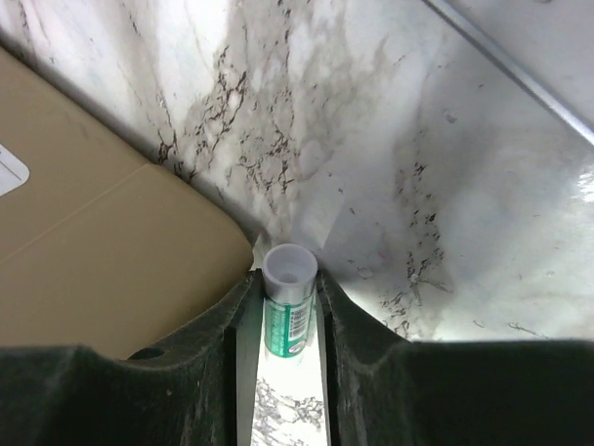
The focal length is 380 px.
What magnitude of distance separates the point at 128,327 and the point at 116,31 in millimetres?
94

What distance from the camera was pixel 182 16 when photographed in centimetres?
10.7

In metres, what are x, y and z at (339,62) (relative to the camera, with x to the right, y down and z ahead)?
(0.010, -0.038, 0.090)

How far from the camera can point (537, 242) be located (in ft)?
0.298

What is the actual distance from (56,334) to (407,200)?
10.2cm

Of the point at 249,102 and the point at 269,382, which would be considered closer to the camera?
the point at 249,102

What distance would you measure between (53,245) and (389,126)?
4.06 inches

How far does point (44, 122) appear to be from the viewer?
5.54 inches

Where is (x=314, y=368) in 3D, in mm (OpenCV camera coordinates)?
(10, 81, 213)

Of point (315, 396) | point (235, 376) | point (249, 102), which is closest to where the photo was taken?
point (235, 376)

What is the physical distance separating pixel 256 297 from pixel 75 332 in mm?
53

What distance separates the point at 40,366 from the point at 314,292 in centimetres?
11.9

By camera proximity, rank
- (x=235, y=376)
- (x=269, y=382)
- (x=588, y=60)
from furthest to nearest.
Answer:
(x=269, y=382) → (x=235, y=376) → (x=588, y=60)

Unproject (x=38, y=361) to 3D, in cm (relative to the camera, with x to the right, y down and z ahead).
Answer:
(-2.3, 1.3, 3.5)

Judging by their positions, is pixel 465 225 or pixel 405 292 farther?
pixel 405 292

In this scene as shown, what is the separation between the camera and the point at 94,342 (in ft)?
0.343

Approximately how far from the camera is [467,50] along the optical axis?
0.242ft

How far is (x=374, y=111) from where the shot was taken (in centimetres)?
9.3

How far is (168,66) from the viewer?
0.401 ft

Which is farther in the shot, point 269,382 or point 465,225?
point 269,382

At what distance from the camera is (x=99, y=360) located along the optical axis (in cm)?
4.0

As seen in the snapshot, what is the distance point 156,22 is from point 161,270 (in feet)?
0.244

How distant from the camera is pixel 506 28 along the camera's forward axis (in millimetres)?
68
